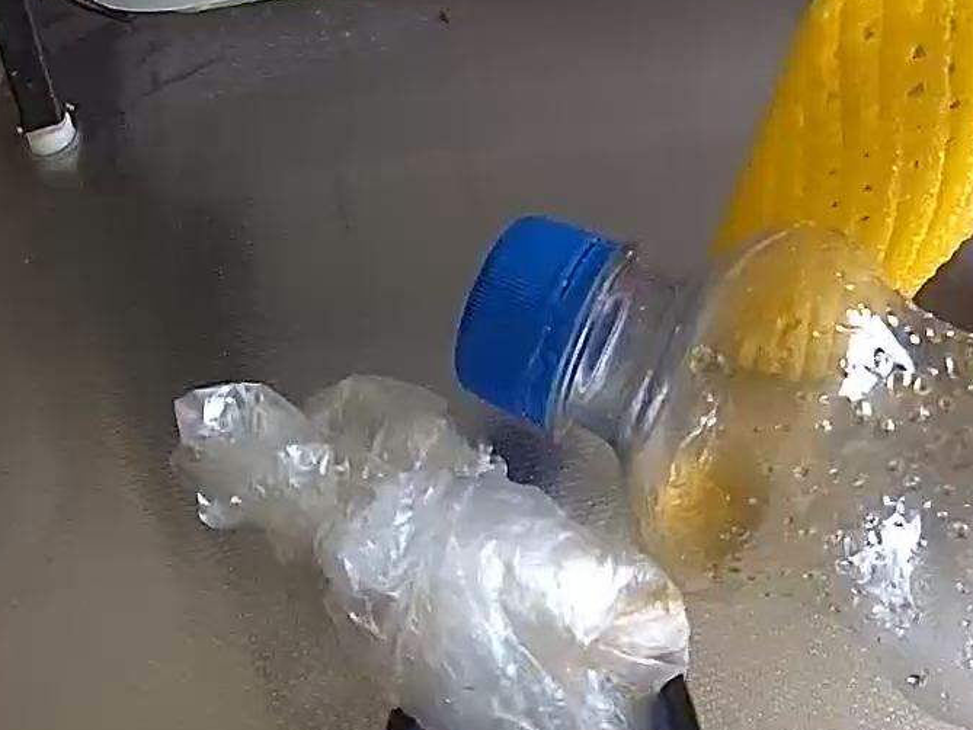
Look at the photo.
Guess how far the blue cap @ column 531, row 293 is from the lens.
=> About 12.2 cm.
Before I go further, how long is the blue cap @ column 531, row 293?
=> 2.8 cm.
